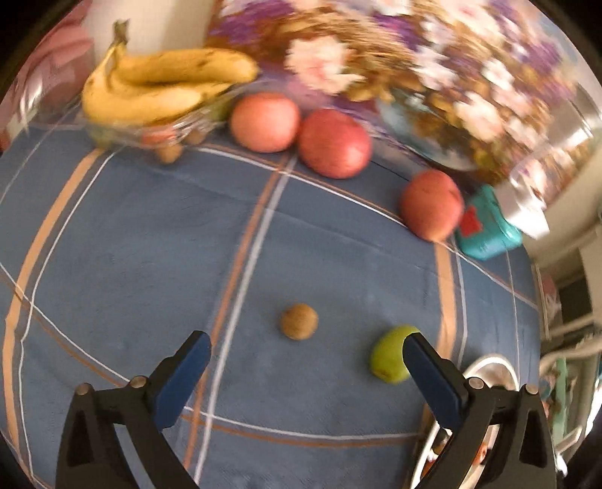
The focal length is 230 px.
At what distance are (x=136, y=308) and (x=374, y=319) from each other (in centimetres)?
18.7

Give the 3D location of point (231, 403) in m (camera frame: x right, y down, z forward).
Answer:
(-0.050, 0.095, 0.132)

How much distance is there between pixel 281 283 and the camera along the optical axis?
0.566 feet

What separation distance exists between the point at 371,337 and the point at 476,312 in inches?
6.48

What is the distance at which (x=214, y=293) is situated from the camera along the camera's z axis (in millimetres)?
155

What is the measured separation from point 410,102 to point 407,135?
0.045 metres

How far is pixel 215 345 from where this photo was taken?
0.470 ft

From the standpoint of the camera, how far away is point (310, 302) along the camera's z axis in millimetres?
174

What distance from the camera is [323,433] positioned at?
139 millimetres

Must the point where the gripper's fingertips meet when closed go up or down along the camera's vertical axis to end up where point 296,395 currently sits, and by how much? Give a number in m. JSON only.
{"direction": "down", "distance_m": 0.058}

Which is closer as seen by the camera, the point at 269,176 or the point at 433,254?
the point at 269,176

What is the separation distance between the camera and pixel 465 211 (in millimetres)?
256

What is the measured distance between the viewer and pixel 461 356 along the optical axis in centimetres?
19.3

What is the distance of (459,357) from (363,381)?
12.1 cm

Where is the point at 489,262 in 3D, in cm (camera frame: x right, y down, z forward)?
(29.5, -0.3, 28.3)

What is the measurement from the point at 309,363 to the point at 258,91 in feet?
0.835

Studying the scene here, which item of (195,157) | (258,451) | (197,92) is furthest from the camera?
(195,157)

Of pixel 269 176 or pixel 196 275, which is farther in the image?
pixel 269 176

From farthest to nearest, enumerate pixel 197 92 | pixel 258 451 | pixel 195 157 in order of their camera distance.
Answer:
1. pixel 195 157
2. pixel 197 92
3. pixel 258 451

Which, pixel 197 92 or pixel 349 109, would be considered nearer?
pixel 197 92

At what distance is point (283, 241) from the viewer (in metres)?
0.185

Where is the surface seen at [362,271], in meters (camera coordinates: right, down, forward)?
(0.050, 0.006, 0.196)

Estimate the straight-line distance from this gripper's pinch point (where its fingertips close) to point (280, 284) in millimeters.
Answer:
49

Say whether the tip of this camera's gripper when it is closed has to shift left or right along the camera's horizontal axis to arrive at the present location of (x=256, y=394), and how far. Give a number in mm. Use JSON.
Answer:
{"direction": "left", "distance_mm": 33}

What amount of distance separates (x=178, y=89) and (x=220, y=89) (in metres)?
0.046

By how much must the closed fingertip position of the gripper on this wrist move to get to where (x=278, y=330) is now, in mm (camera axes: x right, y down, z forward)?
(-18, 12, 29)

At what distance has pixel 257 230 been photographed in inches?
7.14
